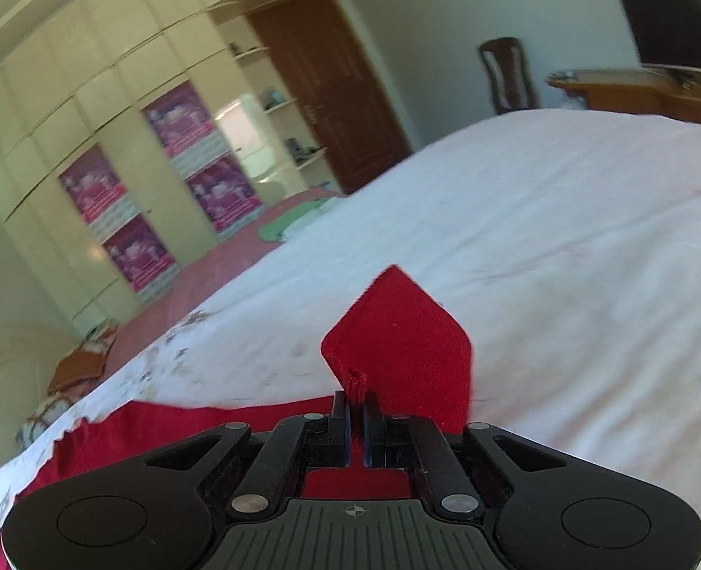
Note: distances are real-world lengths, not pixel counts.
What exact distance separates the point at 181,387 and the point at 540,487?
36.6 centimetres

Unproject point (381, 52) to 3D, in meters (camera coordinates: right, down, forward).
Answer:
(0.257, -2.027, 2.623)

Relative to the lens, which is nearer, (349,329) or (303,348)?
(349,329)

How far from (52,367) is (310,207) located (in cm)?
177.1

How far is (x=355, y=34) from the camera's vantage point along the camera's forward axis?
259.6 centimetres

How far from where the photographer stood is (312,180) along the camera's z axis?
270.0 centimetres

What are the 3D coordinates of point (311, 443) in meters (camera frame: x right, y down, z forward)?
(-0.010, 0.042, 0.088)

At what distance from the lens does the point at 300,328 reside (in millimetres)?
317

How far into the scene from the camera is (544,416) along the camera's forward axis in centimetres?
14.7

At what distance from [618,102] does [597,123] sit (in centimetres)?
96.4

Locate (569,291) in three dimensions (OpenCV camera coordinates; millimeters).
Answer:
(141, 1, 201)

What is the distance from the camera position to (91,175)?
185.2 cm

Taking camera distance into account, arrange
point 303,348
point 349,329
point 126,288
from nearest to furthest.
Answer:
point 349,329 < point 303,348 < point 126,288

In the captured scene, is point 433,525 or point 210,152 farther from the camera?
point 210,152

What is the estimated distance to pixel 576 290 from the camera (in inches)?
7.81

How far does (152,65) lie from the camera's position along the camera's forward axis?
1.779 metres

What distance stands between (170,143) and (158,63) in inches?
23.69

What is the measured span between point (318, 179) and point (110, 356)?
195.9cm

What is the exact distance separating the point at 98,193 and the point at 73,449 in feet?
7.286

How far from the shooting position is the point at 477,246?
0.933 feet

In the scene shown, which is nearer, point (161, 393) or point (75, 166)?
point (161, 393)

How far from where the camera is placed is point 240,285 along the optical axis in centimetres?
47.2

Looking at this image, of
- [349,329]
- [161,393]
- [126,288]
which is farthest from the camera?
[126,288]
